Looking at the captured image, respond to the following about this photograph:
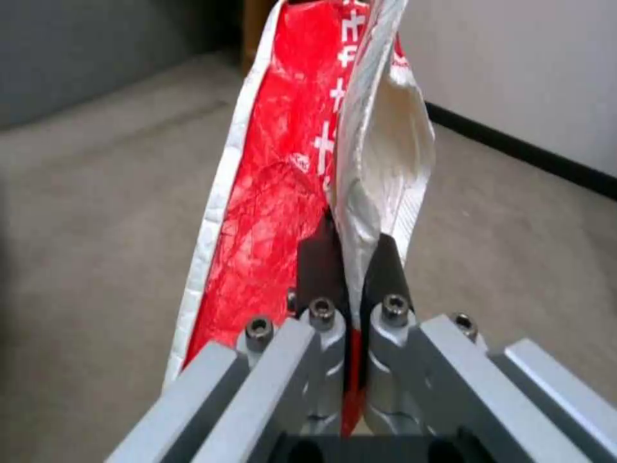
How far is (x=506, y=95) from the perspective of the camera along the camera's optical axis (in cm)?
100.9

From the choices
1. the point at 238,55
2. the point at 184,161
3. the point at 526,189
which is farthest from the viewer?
the point at 238,55

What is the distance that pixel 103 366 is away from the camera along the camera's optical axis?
334 mm

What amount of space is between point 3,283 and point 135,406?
0.22 m

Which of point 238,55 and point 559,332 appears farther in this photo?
point 238,55

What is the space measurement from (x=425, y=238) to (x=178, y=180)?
49.3 centimetres

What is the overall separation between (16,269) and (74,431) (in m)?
0.21

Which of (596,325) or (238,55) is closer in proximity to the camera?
(596,325)

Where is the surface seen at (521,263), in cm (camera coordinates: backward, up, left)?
(-63.6, -5.0, -43.3)

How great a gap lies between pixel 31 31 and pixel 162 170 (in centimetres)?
31.5

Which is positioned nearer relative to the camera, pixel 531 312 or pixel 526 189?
pixel 531 312

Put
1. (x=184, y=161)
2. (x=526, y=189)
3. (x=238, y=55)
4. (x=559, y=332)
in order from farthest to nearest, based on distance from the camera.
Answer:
(x=238, y=55)
(x=526, y=189)
(x=184, y=161)
(x=559, y=332)

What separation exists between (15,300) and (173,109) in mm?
523

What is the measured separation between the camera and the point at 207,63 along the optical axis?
3.613 ft

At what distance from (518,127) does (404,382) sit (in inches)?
46.32

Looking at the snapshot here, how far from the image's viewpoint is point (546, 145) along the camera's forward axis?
1.00m

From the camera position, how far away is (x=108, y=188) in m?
0.54

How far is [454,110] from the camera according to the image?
1095mm

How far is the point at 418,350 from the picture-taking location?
83 millimetres

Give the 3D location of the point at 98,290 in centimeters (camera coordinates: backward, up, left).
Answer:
(-39.7, -5.7, 27.1)

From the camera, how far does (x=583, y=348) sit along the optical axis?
50.2 centimetres

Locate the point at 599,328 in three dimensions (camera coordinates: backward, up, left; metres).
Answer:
(-0.545, -0.128, -0.506)

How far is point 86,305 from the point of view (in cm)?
37.8
